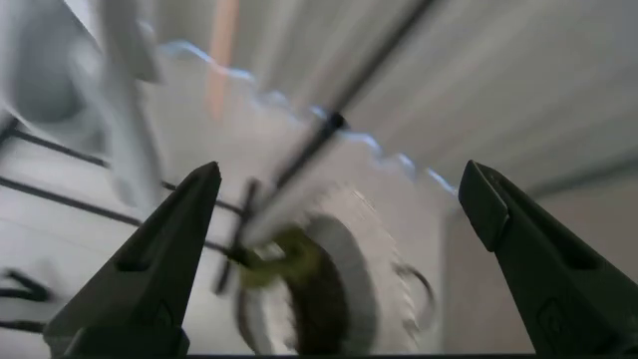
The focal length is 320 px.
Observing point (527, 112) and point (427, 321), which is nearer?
point (527, 112)

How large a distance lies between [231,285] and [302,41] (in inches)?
33.15

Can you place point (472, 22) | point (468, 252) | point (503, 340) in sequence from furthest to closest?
point (468, 252)
point (503, 340)
point (472, 22)

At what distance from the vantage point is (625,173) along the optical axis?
1.01 metres

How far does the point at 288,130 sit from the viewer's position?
136.4 cm

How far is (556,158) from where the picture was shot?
4.039 feet

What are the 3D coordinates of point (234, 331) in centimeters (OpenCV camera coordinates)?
(-25.6, 47.7, 101.9)

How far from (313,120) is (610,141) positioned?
1.09 m

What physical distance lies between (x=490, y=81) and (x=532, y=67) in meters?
0.12

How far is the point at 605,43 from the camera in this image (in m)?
0.85

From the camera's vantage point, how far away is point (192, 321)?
98.0 centimetres

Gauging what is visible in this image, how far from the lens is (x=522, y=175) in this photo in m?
1.38

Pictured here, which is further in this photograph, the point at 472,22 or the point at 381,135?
the point at 381,135

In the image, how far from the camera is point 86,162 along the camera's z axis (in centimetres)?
99.7

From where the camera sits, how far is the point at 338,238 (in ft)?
3.31

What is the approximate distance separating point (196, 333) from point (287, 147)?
0.74 meters

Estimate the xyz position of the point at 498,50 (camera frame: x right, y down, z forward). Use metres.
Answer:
(0.537, -0.382, 0.933)

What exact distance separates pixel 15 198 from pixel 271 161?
2.562 feet

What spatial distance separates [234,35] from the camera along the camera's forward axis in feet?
3.79

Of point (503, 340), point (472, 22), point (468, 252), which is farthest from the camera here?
point (468, 252)

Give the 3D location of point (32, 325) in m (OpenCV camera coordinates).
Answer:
(-0.725, 0.371, 0.820)

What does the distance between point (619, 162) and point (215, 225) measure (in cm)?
136.3
